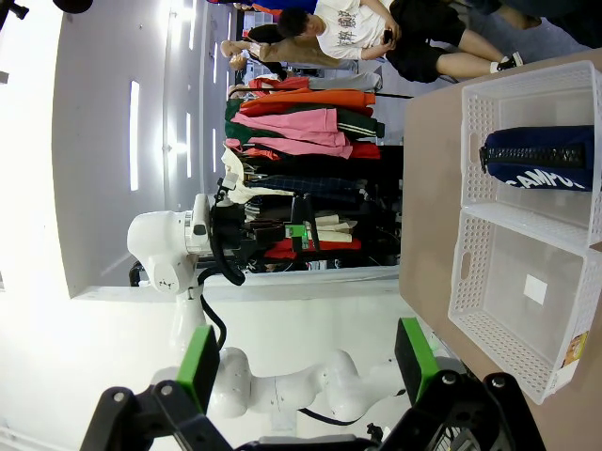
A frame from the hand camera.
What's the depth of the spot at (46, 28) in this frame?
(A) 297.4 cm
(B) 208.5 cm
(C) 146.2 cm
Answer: (C)
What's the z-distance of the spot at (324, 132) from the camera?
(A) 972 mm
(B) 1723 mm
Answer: (B)
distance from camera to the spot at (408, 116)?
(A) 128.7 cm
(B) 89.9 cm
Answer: (B)
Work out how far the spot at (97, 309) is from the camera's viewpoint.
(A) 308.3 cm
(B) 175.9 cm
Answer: (B)
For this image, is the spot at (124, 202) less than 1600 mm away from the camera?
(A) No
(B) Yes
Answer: (A)
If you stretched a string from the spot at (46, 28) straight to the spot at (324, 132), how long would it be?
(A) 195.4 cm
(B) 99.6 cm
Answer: (A)
